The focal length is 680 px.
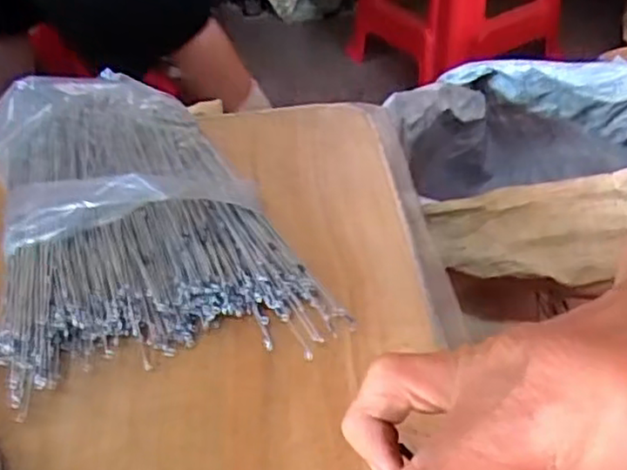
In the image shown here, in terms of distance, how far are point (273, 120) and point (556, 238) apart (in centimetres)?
20.9

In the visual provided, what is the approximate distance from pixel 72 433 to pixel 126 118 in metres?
0.209

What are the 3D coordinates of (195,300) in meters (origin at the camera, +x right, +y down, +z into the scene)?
(-0.058, 0.033, 0.336)

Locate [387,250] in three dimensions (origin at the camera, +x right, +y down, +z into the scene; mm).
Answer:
(40, 8, 369)

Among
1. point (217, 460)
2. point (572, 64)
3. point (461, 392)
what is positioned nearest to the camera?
point (461, 392)

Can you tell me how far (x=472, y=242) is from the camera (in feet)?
1.561

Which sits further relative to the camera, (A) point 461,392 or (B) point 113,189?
(B) point 113,189

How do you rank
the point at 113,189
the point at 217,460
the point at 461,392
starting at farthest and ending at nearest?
the point at 113,189, the point at 217,460, the point at 461,392

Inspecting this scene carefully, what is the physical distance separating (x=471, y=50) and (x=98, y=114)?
4.393ft

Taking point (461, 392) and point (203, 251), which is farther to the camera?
point (203, 251)

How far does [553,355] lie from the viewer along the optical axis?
0.168 meters

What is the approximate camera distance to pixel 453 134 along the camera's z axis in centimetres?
74.6

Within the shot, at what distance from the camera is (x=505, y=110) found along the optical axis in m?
0.751

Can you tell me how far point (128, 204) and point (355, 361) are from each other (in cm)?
14.3

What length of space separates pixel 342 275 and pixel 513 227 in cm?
16.6

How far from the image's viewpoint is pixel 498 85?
721 millimetres

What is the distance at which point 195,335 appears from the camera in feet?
1.088

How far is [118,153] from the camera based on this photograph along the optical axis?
0.414 m

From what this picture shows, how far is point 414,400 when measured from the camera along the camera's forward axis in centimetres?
20.6

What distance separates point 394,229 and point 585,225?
16.2 centimetres

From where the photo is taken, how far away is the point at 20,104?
42.6 centimetres

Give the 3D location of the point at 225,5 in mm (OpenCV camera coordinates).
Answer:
(-257, -668, 1983)

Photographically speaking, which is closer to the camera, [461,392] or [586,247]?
[461,392]
